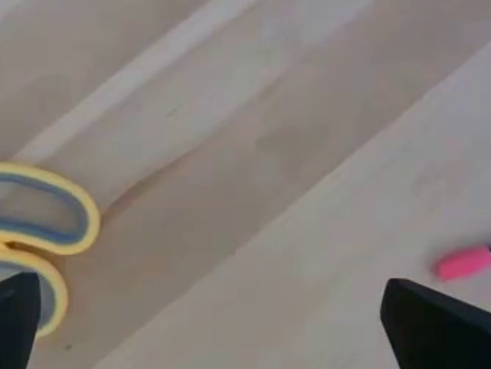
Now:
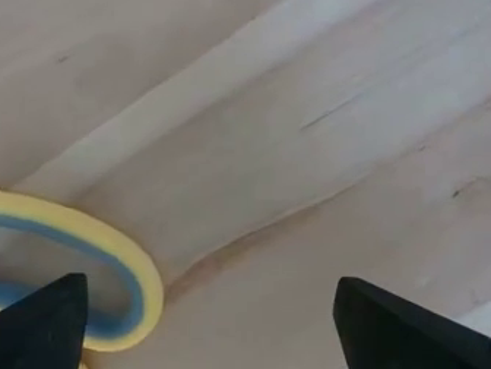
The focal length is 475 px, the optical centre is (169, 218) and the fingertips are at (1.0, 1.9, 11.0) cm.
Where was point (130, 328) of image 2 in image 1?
[80, 238]
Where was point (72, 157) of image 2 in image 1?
[43, 138]
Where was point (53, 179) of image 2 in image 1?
[33, 151]
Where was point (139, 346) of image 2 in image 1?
[88, 250]
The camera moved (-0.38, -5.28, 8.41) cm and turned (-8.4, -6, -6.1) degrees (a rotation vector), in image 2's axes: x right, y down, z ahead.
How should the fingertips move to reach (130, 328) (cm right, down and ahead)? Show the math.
Match in image 1: (80, 238)
Lens distortion: small
Corrected for the turn = (80, 238) rotated by (8.4, 6, 6.1) degrees = (132, 162)
Parallax in y = 162 - 328 = -166 px
Pixels from centre = 162 - 218 = -56 px
Depth = (focal length · move down - pixels from centre · move ahead) / parallax = (475 · (-5.28) - (-56) · 8.41) / (-166) = (-2508 - (-470.96)) / (-166) = -2037.04 / (-166) = 12.3 cm
Right of the camera = (x - centre x) · depth / focal length = (130 - 169) · 12.3 / 475 = -1.0 cm
Down from the camera = (y - centre y) · depth / focal length = (328 - 218) · 12.3 / 475 = 2.8 cm
From the fingertips = (right, down, depth) - fingertips = (-1.0, 2.8, 12.3) - (1.0, 1.9, 11.0) = (-2.0, 0.9, 1.3) cm
Between the fingers? maybe
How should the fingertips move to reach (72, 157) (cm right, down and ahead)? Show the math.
Match in image 1: (43, 138)
Lens distortion: small
Corrected for the turn = (43, 138) rotated by (8.4, 6, 6.1) degrees = (104, 56)
Parallax in y = 56 - 157 = -101 px
Pixels from centre = 56 - 218 = -162 px
Depth = (focal length · move down - pixels from centre · move ahead) / parallax = (475 · (-5.28) - (-162) · 8.41) / (-101) = (-2508 - (-1362.42)) / (-101) = -1145.58 / (-101) = 11.3 cm
Right of the camera = (x - centre x) · depth / focal length = (72 - 169) · 11.3 / 475 = -2.3 cm
Down from the camera = (y - centre y) · depth / focal length = (157 - 218) · 11.3 / 475 = -1.5 cm
From the fingertips = (right, down, depth) - fingertips = (-2.3, -1.5, 11.3) - (1.0, 1.9, 11.0) = (-3.3, -3.4, 0.3) cm
Between the fingers? no
